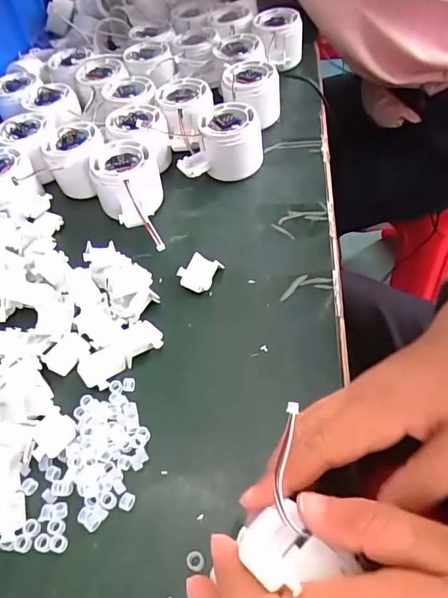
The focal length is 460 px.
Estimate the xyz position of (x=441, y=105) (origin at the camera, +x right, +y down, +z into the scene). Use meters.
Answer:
(0.312, -0.277, 0.661)

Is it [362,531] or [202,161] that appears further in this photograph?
[202,161]

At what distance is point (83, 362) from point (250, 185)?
0.730ft

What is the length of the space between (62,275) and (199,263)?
0.365 feet

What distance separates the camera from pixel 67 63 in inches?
20.48

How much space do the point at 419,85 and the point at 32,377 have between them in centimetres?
67.5

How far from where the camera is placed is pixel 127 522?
0.263 meters

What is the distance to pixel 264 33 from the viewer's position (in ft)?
1.795

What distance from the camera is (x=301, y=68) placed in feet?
1.977

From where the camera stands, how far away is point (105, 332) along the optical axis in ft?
1.115

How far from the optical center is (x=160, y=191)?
429mm

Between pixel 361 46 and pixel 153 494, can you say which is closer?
pixel 153 494

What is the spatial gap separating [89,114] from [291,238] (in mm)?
268

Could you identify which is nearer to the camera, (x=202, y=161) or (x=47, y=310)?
(x=47, y=310)

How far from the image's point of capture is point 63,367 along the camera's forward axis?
0.327 m

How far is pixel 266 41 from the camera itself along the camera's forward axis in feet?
1.757

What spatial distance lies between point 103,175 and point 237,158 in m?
0.122

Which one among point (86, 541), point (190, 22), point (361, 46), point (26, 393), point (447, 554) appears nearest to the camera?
point (447, 554)

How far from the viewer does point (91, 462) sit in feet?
0.929

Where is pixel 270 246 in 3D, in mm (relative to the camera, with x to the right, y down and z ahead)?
(39, -44, 388)

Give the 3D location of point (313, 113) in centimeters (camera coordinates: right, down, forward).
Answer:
(9.9, -20.7, 51.4)

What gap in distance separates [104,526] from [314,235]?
0.268 m

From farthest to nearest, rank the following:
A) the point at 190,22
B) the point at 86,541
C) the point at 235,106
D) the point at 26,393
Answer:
the point at 190,22
the point at 235,106
the point at 26,393
the point at 86,541
